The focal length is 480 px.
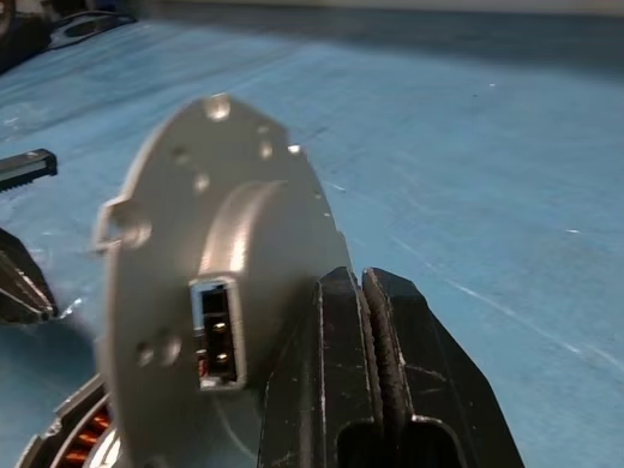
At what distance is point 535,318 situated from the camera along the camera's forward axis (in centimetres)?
19.0

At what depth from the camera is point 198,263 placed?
0.081 metres

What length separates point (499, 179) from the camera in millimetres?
280

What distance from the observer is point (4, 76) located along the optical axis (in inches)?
29.47

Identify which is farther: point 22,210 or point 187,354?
point 22,210

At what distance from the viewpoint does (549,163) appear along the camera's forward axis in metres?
0.285

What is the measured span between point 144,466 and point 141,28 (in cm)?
91.7

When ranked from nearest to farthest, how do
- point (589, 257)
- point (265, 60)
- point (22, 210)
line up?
point (589, 257)
point (22, 210)
point (265, 60)

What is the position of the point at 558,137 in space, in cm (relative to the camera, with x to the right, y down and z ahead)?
(15.9, -6.2, 30.8)

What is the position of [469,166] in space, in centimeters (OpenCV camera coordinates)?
(9.8, -4.2, 29.7)

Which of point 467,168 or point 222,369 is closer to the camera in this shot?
point 222,369

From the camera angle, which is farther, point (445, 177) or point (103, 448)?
point (445, 177)

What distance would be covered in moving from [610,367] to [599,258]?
5.9 centimetres

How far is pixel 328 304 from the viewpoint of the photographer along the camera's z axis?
0.079 meters

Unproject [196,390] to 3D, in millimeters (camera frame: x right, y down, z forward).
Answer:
(-19, 26, 78)

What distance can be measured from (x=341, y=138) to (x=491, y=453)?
317 mm

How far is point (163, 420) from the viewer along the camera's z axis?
0.236 ft

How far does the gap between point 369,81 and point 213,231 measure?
39.2cm

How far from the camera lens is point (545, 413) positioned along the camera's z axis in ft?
0.522

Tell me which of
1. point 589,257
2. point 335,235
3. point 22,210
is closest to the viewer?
point 335,235

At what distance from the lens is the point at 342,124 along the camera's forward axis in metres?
0.378

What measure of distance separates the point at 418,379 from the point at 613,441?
12.4cm

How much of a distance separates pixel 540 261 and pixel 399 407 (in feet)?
0.582
